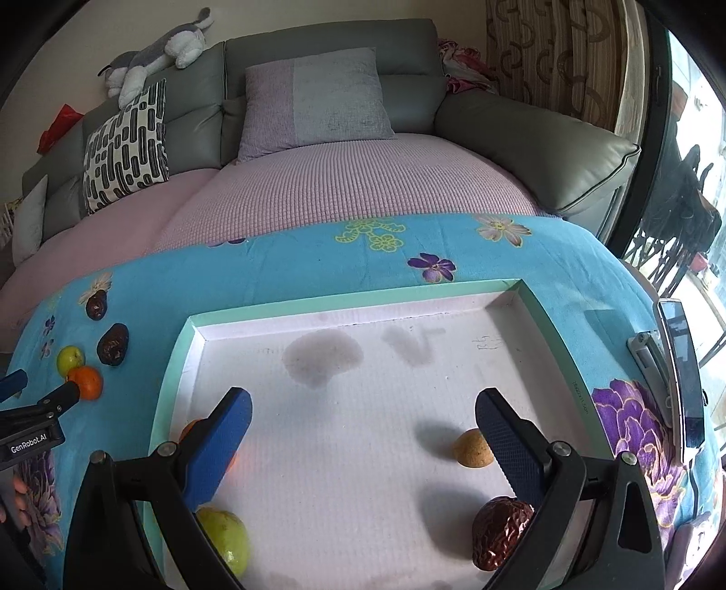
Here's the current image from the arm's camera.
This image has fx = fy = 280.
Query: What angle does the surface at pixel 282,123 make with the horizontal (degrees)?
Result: 58
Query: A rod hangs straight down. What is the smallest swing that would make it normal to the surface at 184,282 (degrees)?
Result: 0
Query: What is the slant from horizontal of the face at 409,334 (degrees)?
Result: 2
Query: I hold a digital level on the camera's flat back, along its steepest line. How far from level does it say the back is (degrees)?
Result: 44
